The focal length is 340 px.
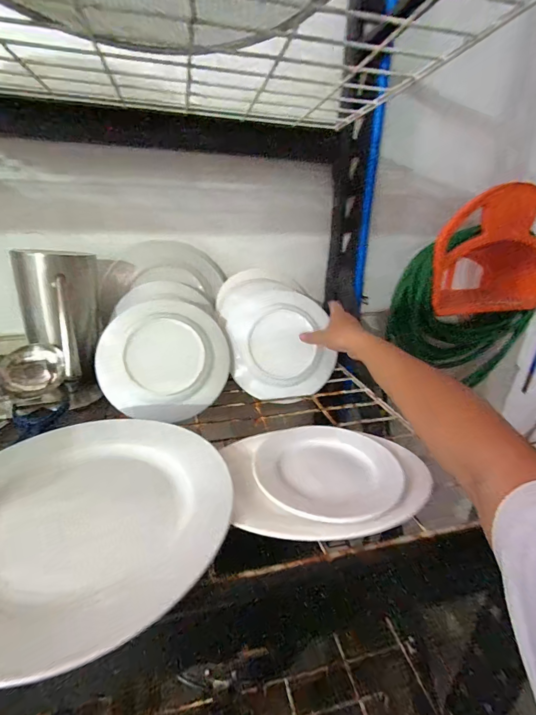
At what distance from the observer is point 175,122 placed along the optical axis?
0.708 meters

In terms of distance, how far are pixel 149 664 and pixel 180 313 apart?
1.726 ft

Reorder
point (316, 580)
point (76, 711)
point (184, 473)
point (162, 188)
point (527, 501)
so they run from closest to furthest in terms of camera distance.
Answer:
point (527, 501)
point (184, 473)
point (76, 711)
point (316, 580)
point (162, 188)

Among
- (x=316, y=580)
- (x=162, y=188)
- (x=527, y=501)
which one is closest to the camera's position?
(x=527, y=501)

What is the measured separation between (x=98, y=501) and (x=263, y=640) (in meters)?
0.427

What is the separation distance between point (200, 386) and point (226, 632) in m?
0.399

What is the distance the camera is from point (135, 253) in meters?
0.691

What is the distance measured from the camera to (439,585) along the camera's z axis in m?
0.547

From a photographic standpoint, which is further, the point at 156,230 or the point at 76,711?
the point at 156,230

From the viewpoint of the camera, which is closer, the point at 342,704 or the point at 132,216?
the point at 342,704

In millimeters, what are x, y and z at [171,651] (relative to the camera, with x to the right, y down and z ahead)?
(-146, 442, 509)

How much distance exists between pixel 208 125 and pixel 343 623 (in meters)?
0.992

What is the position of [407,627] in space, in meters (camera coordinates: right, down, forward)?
(0.225, 0.434, 0.545)

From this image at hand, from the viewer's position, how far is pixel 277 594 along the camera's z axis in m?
0.597

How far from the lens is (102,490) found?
0.331m

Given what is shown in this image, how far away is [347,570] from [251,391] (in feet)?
1.214

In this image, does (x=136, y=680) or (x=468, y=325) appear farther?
(x=468, y=325)

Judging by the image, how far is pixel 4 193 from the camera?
66.5cm

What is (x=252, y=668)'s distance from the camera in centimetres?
52.3

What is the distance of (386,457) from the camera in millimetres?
378

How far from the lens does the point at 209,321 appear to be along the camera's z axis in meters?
0.563

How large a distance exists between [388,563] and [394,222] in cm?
71.9

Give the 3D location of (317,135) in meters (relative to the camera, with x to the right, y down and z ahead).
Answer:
(0.103, -0.466, 0.711)
